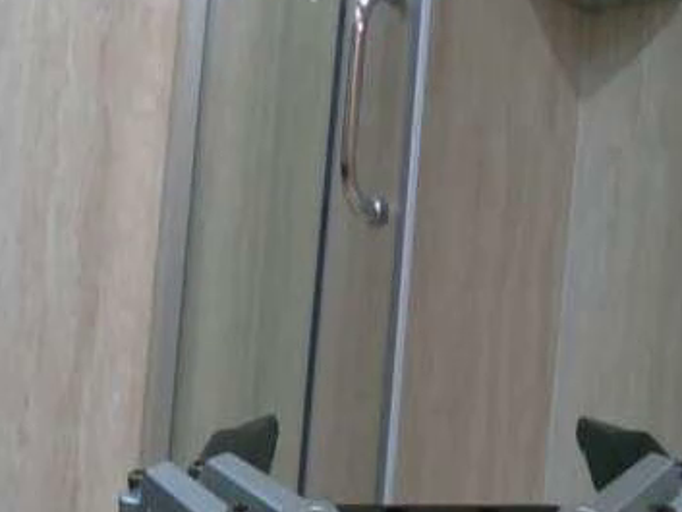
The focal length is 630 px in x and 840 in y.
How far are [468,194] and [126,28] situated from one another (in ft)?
2.08

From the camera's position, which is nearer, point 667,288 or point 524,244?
point 667,288

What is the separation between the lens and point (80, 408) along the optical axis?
0.86 metres

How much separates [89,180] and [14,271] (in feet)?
0.39

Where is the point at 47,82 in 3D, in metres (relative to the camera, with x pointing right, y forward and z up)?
(-0.359, 0.809, 0.163)

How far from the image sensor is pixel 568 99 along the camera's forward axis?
129.7cm

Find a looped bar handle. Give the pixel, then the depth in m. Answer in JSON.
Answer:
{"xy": [354, 103], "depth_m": 0.526}

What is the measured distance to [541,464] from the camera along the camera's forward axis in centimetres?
133.2

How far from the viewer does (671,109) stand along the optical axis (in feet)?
3.72

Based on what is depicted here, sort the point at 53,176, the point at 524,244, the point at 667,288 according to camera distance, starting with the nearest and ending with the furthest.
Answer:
the point at 53,176
the point at 667,288
the point at 524,244

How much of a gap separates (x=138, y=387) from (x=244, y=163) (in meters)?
0.27

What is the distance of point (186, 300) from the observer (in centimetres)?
88.6

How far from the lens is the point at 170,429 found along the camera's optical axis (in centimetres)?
87.2

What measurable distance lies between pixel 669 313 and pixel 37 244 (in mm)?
1028

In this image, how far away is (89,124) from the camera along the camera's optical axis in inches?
32.92

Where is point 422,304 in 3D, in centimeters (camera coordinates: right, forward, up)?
(15.0, 112.5, -6.3)

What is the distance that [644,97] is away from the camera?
3.882 feet

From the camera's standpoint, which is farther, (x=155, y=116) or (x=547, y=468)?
(x=547, y=468)
